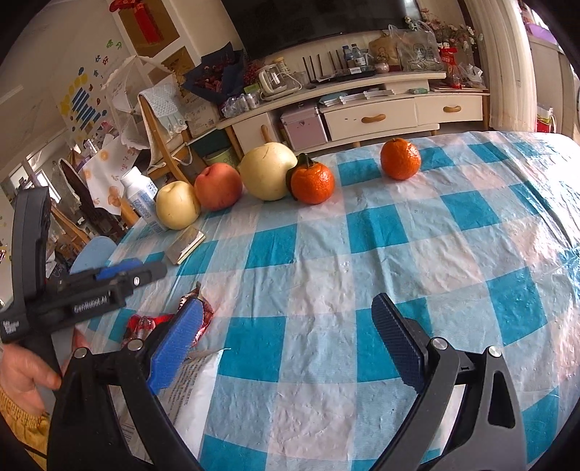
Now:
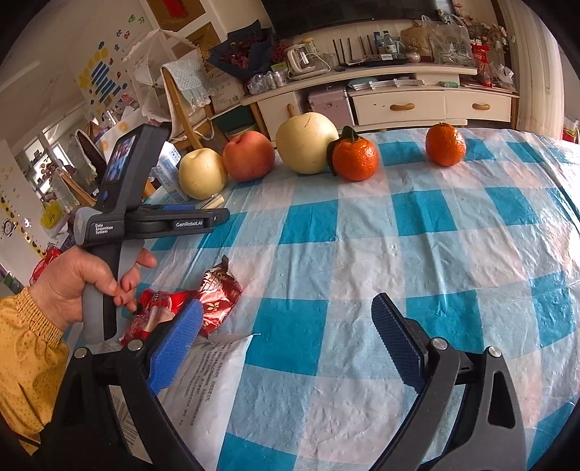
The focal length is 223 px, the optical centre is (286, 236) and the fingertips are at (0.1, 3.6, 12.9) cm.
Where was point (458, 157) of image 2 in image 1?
[413, 169]
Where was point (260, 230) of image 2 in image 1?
[229, 257]
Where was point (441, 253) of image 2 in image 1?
[391, 266]
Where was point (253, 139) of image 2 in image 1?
[221, 171]
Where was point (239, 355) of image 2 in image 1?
[211, 367]
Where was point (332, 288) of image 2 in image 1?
[289, 305]
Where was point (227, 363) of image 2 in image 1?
[201, 374]
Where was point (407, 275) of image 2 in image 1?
[358, 289]
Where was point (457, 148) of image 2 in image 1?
[410, 161]
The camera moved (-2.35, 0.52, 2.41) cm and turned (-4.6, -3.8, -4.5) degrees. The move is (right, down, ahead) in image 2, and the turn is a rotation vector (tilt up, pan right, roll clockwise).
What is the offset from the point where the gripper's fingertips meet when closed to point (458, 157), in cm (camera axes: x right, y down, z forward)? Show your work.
Match in image 1: (413, 169)
Lens distortion: too large to triangulate
Depth by eye ≈ 18.3 cm
Right of the camera ≈ 19.4 cm
Down from the camera ≈ -8.9 cm
From the fingertips = (right, down, depth) - fingertips = (19.4, -8.9, 18.3) - (0.1, 3.6, 12.9) = (19.3, -12.5, 5.4) cm
Between the fingers? no
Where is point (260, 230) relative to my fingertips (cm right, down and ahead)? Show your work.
Match in image 1: (229, 257)
Lens distortion: too large to triangulate
Depth by eye ≈ 23.8 cm
Right of the camera = (x - centre x) * depth / focal length = (260 - 286) * 23.8 / 223 = -2.8 cm
Down from the camera = (y - centre y) * depth / focal length = (230 - 236) * 23.8 / 223 = -0.6 cm
From the fingertips = (right, down, depth) - fingertips = (-2.8, -0.6, 23.8) - (0.1, 3.6, 12.9) = (-2.9, -4.2, 10.9) cm
Between the fingers? no
